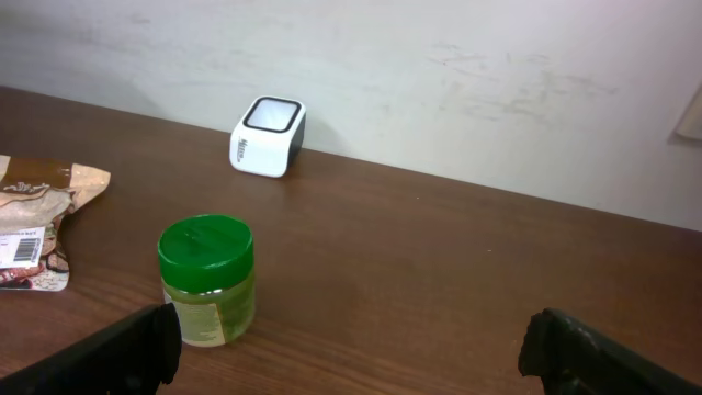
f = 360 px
<question>Lateral offset direction of the green-lidded jar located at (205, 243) relative to the TCP: left or right?</question>
<answer>Pretty sure it's left.</answer>
<question>Moving forward 8.8 in along where it's aimed, does the hand stay short of the green-lidded jar? (Y/N)</question>
<answer>N</answer>
